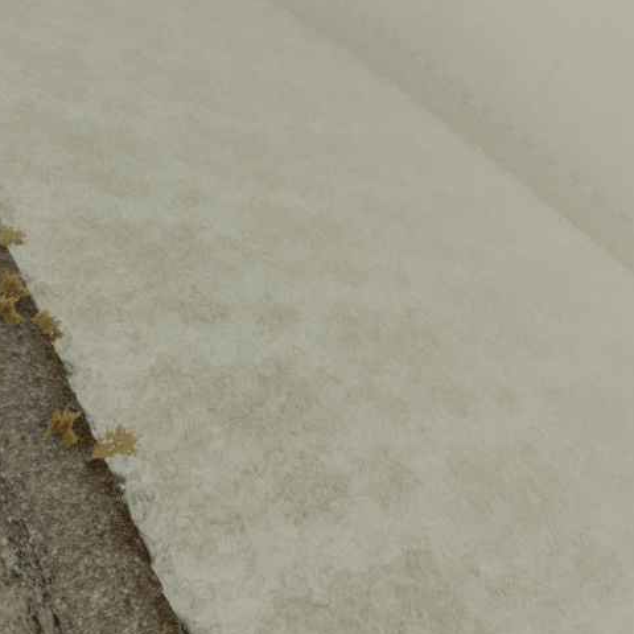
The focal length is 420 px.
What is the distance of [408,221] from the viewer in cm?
1806

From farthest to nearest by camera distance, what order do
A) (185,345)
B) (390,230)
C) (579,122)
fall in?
(579,122), (390,230), (185,345)

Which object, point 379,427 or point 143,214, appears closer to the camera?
point 379,427

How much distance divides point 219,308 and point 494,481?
28.0ft

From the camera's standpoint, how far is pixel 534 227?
22307 mm

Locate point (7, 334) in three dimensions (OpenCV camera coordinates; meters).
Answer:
(-5.52, 0.33, 8.01)

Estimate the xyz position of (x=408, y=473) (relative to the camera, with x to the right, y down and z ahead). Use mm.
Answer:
(2235, 3785, 9995)

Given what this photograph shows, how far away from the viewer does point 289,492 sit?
8.80 metres

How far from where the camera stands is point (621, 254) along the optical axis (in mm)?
22836

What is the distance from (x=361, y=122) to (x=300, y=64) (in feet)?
20.4

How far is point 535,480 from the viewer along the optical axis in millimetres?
11028

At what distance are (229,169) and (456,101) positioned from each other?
22886 mm

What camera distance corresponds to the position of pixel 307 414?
10186 millimetres

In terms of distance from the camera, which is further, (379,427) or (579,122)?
(579,122)

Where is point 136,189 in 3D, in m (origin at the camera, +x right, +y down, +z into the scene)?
(-5.50, -3.91, 13.55)

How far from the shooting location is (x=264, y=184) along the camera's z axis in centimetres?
1626

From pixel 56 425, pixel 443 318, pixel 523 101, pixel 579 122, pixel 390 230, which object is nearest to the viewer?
pixel 56 425

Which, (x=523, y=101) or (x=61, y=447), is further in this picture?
(x=523, y=101)

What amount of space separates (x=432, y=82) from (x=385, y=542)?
33.4 metres

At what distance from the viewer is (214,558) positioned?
25.0ft

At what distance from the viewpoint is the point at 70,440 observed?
7085mm
